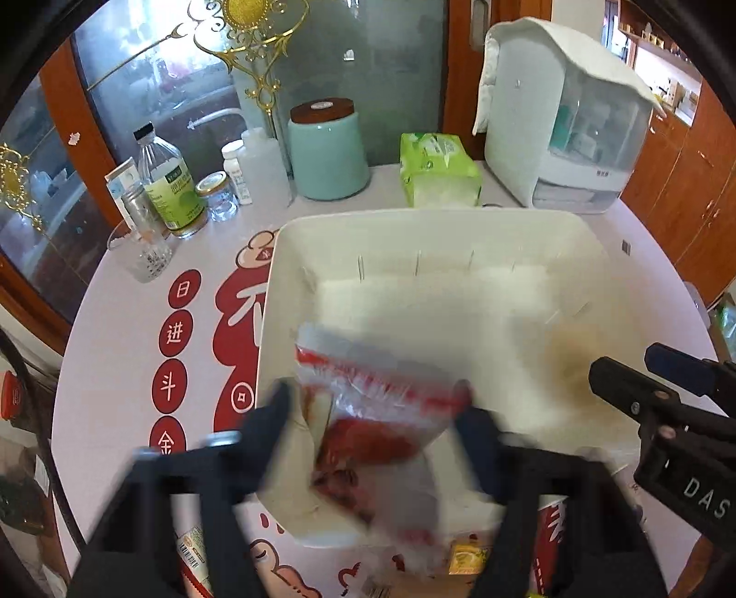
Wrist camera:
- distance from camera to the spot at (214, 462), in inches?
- 2.4in
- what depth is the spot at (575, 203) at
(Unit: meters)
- 0.351m
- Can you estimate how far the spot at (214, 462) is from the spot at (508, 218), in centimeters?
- 28.4cm
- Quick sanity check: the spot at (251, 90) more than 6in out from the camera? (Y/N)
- Y
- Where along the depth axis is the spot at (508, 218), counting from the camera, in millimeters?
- 239mm
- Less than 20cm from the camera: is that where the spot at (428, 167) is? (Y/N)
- N
